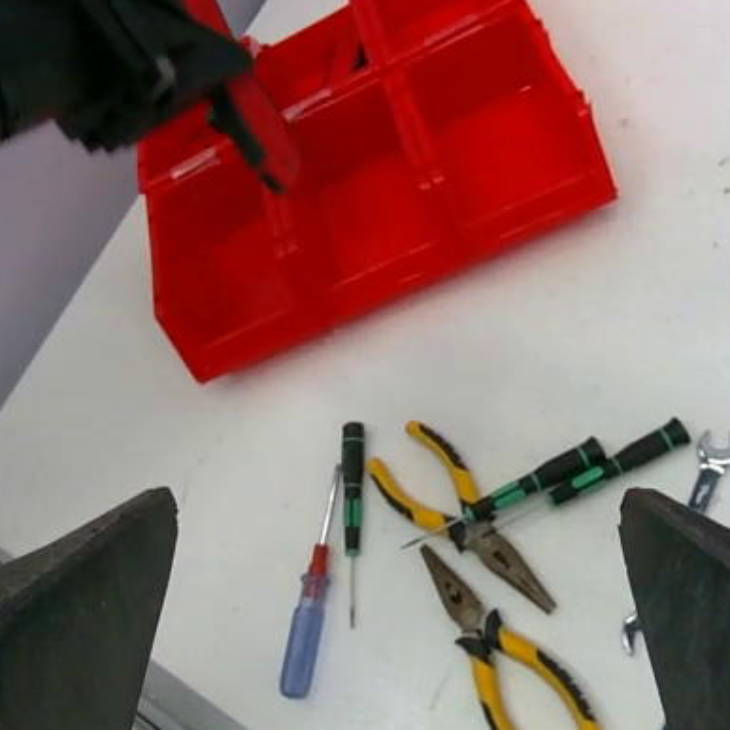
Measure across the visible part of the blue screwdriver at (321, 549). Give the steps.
Actual size ≈ 16.5 cm
Edge pixels: (292, 699), (339, 464)
Size in the image = √((339 − 292)² + (699 − 464)²) = 240 px
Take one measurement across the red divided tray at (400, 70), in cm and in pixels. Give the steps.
Actual size ≈ 35.6 cm
Edge pixels: (152, 240), (555, 57)
Size in the image = √((555 − 152)² + (240 − 57)²) = 443 px
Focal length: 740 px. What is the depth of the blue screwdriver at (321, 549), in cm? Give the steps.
Depth = focal length × actual size ÷ size in the image = 740 × 16.5 ÷ 240 = 50.9 cm
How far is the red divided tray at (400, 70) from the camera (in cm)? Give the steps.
Depth = focal length × actual size ÷ size in the image = 740 × 35.6 ÷ 443 = 59.5 cm
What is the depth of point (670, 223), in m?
0.544
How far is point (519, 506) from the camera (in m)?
0.495
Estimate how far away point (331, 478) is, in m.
0.557
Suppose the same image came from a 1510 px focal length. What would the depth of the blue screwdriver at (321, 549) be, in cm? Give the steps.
Depth = focal length × actual size ÷ size in the image = 1510 × 16.5 ÷ 240 = 103.8 cm
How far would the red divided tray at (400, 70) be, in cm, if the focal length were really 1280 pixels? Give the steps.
Depth = focal length × actual size ÷ size in the image = 1280 × 35.6 ÷ 443 = 102.9 cm
